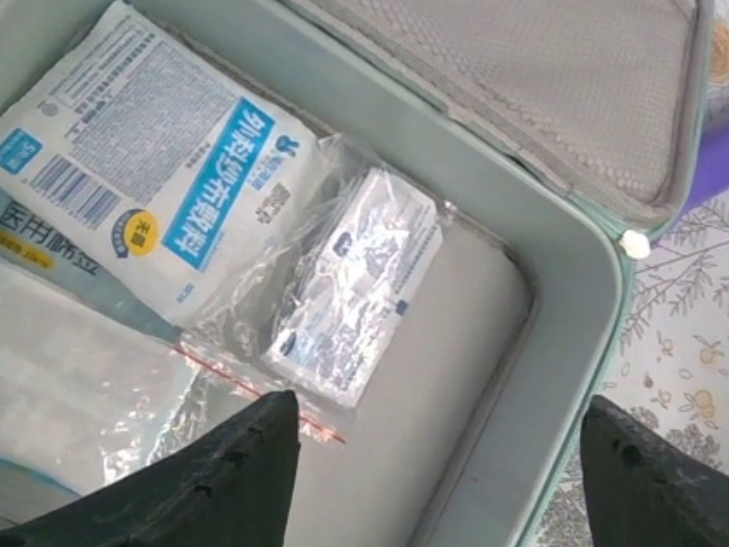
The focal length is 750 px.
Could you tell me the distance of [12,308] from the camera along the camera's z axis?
28.8cm

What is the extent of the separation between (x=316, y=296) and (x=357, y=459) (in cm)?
7.7

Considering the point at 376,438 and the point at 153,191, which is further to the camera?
the point at 376,438

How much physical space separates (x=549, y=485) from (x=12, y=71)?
0.249 metres

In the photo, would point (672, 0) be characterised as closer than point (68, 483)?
No

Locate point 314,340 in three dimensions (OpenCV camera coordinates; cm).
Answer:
(-2.1, 2.9, 32.4)

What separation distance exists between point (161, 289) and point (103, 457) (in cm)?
6.8

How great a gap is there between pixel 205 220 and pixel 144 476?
0.689ft

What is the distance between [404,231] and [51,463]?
0.559 ft

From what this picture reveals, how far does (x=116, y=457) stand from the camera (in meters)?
0.292

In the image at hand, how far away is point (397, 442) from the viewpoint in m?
0.342

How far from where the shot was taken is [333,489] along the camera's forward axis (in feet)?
1.090

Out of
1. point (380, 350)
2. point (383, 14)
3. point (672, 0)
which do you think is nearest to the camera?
point (383, 14)

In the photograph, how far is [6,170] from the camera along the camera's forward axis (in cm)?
28.6

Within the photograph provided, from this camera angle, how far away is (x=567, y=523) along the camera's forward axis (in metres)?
0.366

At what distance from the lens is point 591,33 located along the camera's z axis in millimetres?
327

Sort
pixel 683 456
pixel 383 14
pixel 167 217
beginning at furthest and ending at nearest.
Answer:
pixel 167 217 → pixel 383 14 → pixel 683 456

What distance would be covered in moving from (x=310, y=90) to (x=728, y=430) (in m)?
0.288

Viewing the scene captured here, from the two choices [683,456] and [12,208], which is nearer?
[683,456]

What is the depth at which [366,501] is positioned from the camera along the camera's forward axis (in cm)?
33.6

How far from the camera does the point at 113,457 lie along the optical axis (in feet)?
0.956

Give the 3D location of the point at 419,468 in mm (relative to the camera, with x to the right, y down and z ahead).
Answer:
(26, 91, 344)

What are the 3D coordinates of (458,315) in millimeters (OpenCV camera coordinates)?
(46, 21, 355)
